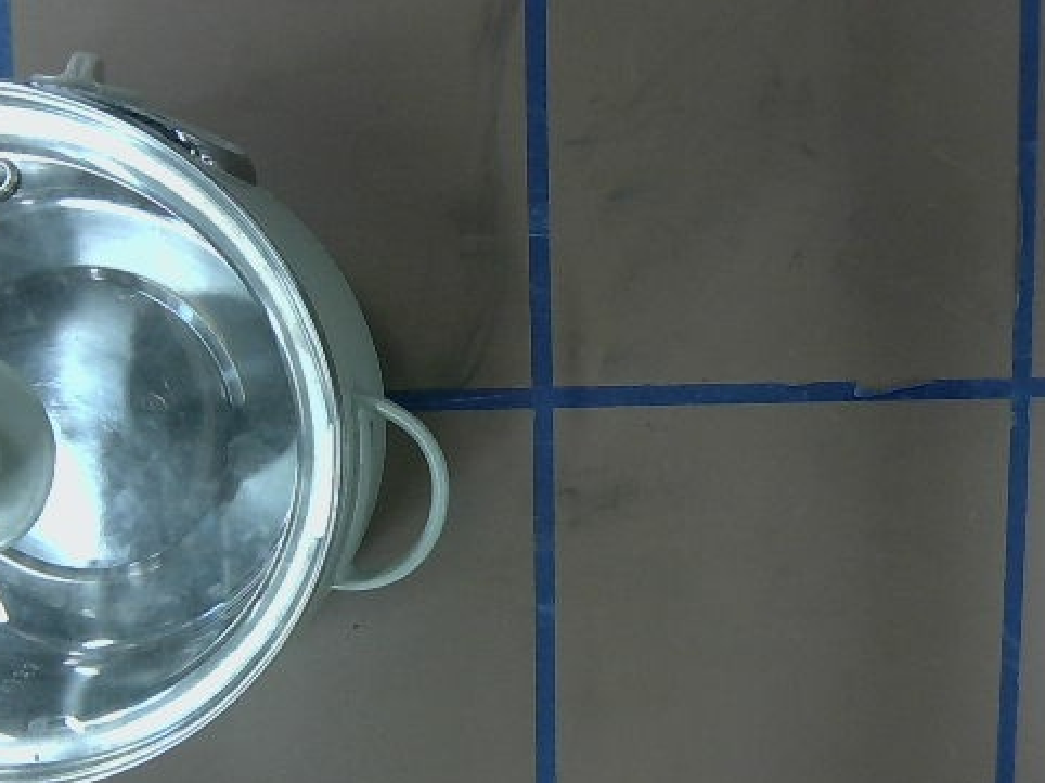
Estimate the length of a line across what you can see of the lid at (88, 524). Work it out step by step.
Real size ~ 22.9 cm
Endpoints: (88, 103), (88, 777)
Size in the image = 777 - 103 = 674 px
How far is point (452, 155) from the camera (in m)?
0.466
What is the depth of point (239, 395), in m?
0.396
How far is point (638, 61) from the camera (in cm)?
46.7
